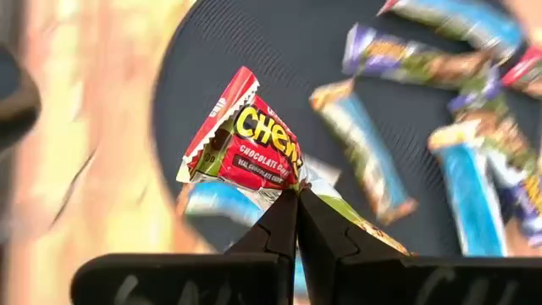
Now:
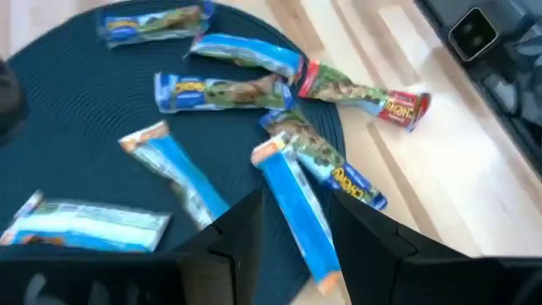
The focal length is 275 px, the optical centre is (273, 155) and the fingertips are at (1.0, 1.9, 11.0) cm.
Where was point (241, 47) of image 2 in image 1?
[455, 15]
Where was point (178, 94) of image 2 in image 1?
[369, 57]
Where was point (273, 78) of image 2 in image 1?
[482, 58]
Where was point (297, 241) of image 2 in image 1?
[462, 238]
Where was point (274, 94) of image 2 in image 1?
[477, 77]
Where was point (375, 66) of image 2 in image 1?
out of view
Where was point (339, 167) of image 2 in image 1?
[532, 179]
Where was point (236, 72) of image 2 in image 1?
[436, 42]
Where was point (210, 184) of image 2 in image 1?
[391, 159]
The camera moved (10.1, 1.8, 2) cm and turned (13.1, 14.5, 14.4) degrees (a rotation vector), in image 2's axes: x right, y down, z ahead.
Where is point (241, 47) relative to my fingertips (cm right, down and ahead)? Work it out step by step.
Match in image 1: (455, 15)
Lens distortion: small
Corrected for the turn = (455, 15) rotated by (-13.1, -14.5, -14.4) degrees = (333, 72)
Shift in x = 333 − 241 = 92 px
Pixels from centre = 333 − 273 = 60 px
Depth = (focal length × move right − pixels from centre × move ahead) / shift = (275 × 10.1 − 60 × 2) / 92 = (2777.5 − 120) / 92 = 2657.5 / 92 = 28.9 cm
Right of the camera = (x − centre x) × depth / focal length = (241 − 273) × 28.9 / 275 = -3.4 cm
Down from the camera = (y − centre y) × depth / focal length = (47 − 155) × 28.9 / 275 = -11.3 cm
From the fingertips = (right, down, depth) − fingertips = (-3.4, -11.3, 28.9) − (1.0, 1.9, 11.0) = (-4.4, -13.2, 17.9) cm
Is that point where the fingertips would close? no
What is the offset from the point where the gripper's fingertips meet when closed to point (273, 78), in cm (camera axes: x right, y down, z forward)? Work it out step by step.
Match in image 1: (482, 58)
Lens distortion: small
Corrected for the turn = (482, 58) rotated by (-13.1, -14.5, -14.4) degrees = (363, 100)
Shift in x = 363 − 273 = 90 px
Pixels from centre = 363 − 273 = 90 px
Depth = (focal length × move right − pixels from centre × move ahead) / shift = (275 × 10.1 − 90 × 2) / 90 = (2777.5 − 180) / 90 = 2597.5 / 90 = 28.9 cm
Right of the camera = (x − centre x) × depth / focal length = (273 − 273) × 28.9 / 275 = 0.0 cm
Down from the camera = (y − centre y) × depth / focal length = (78 − 155) × 28.9 / 275 = -8.1 cm
From the fingertips = (right, down, depth) − fingertips = (0.0, -8.1, 28.9) − (1.0, 1.9, 11.0) = (-1.0, -10.0, 17.9) cm
Is that point where the fingertips would close? no
